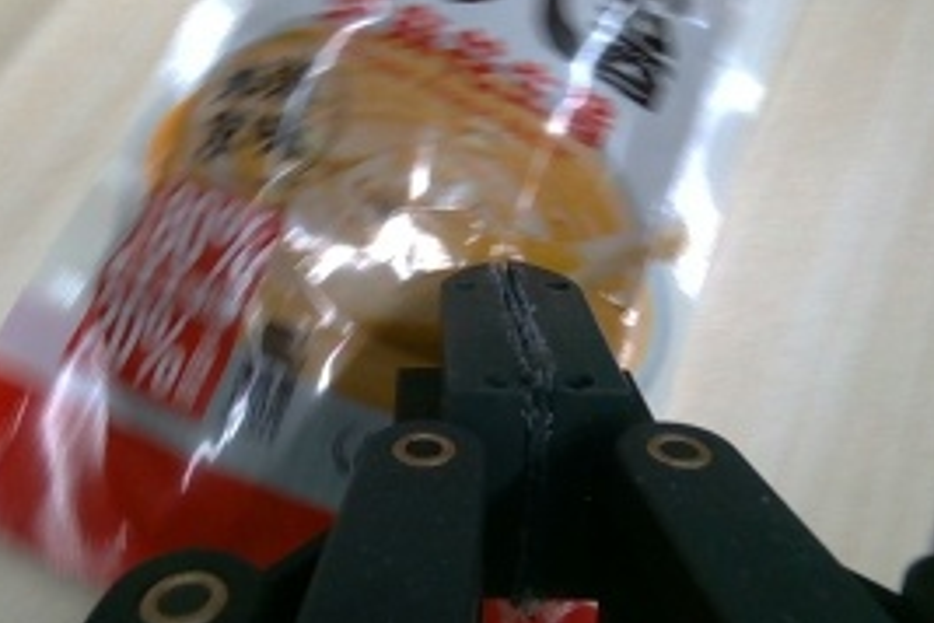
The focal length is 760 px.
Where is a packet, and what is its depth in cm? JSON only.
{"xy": [460, 92], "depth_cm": 11.2}
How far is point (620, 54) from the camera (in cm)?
12.0
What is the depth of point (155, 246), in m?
0.108
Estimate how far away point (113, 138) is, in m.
0.122
